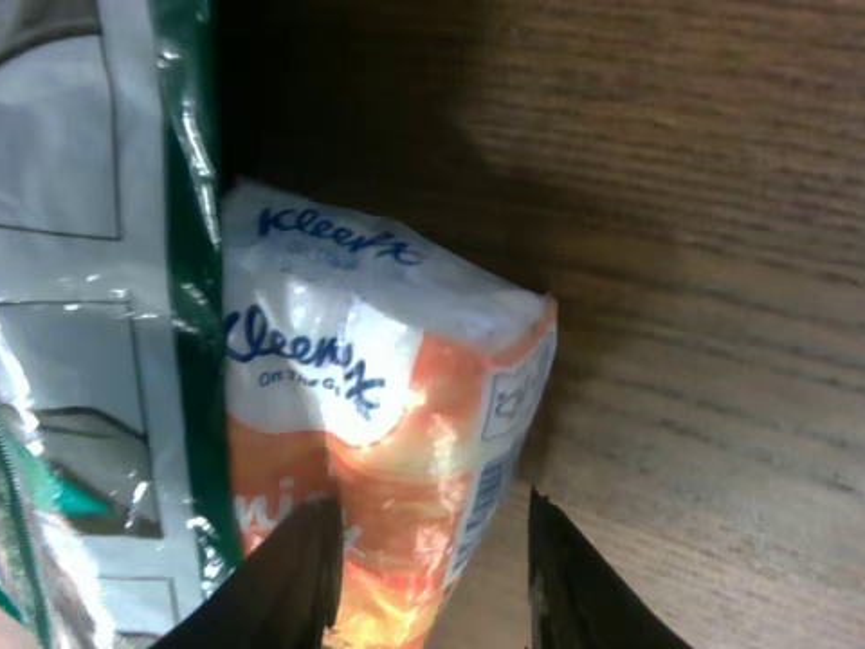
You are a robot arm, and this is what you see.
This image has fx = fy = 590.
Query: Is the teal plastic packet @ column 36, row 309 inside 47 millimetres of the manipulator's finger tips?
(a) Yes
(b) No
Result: (b) No
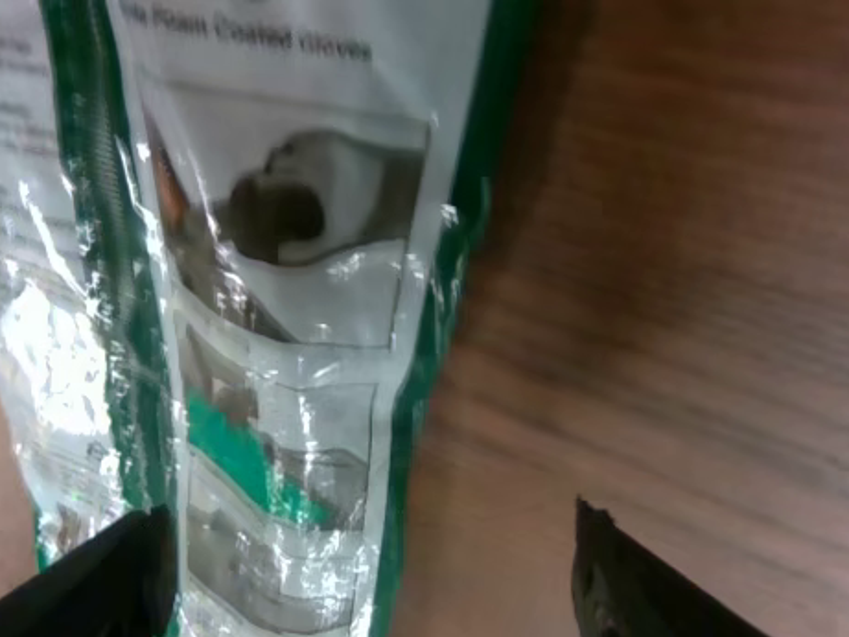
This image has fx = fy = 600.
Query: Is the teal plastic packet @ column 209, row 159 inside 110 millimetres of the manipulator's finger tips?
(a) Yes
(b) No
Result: (a) Yes
